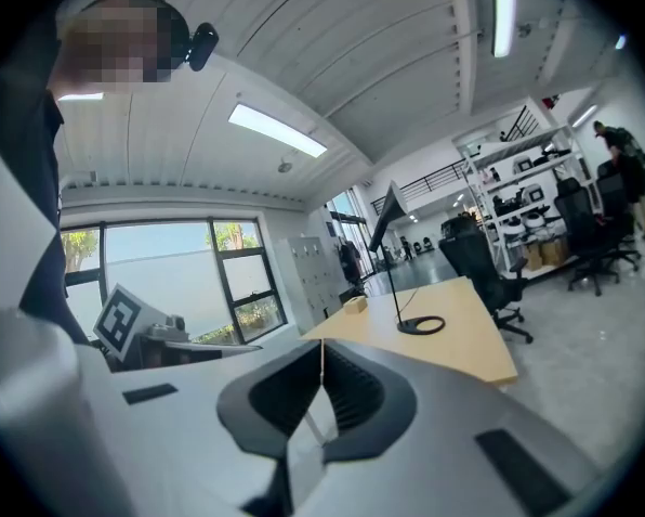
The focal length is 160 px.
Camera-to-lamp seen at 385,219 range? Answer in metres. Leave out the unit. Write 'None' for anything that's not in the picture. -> 0.62
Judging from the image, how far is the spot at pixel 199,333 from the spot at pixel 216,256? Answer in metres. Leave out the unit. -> 1.18
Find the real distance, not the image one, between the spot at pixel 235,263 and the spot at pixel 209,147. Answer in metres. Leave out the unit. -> 1.77
